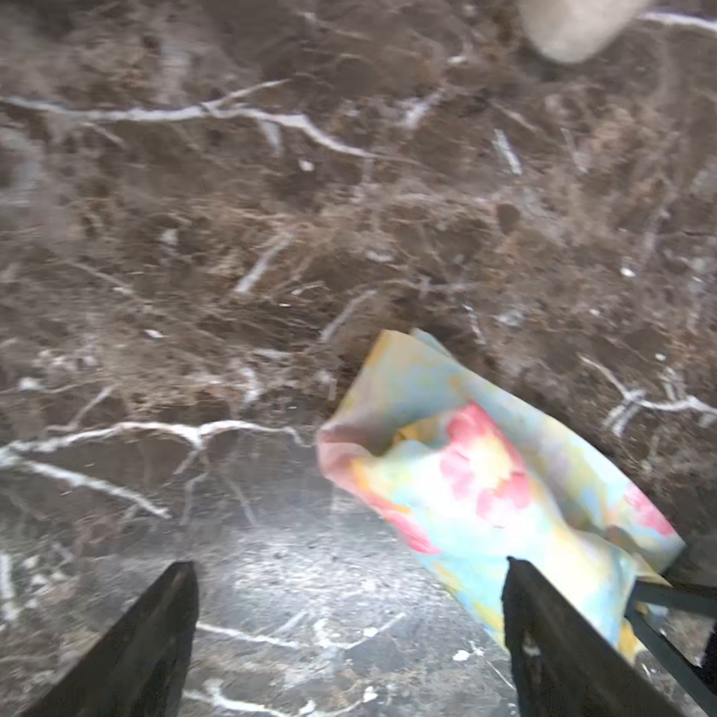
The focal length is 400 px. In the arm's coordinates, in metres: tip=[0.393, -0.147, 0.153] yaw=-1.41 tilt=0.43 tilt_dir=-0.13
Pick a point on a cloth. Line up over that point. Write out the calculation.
Cloth: pixel (487, 484)
Going straight down, the gripper lands at: (319, 444)
Offset right in the image ~ 0.064 m
Offset up in the image ~ -0.002 m
Image right, in the arm's axes = (cos(yaw), sin(yaw)) = (cos(-1.41), sin(-1.41)) = (0.160, -0.987)
Image up, in the arm's axes = (-sin(yaw), cos(yaw)) = (0.987, 0.160)
Move = offset right * image right + offset up * image up = 0.064 * (0.160, -0.987) + (-0.002) * (0.987, 0.160) = (0.008, -0.063) m
Goal = tip + move = (0.393, -0.147) + (0.008, -0.063) = (0.401, -0.210) m
Distance to move = sqrt(0.008**2 + (-0.063)**2) = 0.064 m
Lined up before moving (within 0.02 m)? 0.064 >= 0.02, so no
